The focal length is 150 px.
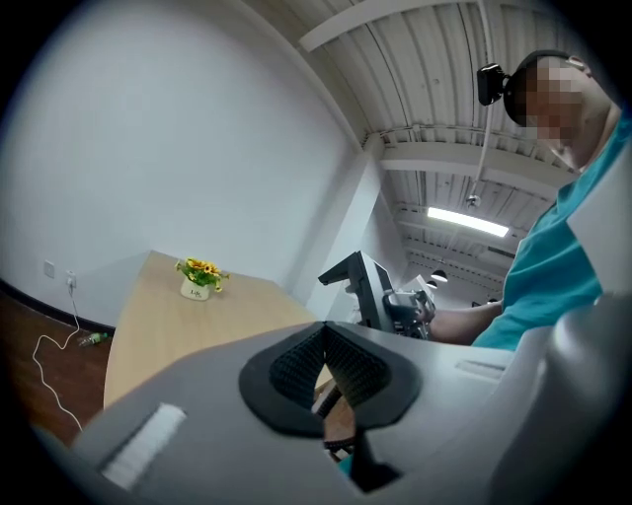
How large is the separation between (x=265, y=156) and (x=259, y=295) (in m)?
0.922

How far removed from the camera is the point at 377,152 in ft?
4.677

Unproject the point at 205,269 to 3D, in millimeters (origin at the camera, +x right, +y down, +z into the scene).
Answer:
(-402, 68, 463)

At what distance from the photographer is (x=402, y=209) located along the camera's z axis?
9.090 ft

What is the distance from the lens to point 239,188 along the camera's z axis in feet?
2.829

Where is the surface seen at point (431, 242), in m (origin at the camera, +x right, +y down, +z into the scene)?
(3.043, -0.234, 3.437)

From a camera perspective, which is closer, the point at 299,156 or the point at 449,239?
the point at 299,156

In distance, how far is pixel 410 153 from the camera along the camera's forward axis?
128.2 cm

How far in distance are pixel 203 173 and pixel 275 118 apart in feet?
2.054

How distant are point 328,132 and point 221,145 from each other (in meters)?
0.945

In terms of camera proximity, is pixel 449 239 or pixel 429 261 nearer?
pixel 449 239

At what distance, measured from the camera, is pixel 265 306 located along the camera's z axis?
738mm

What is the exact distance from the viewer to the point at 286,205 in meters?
1.138

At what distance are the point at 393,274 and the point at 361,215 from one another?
3114 millimetres

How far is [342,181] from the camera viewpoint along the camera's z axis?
1.473 meters

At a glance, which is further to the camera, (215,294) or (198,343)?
(215,294)

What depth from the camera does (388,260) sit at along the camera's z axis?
330.1cm

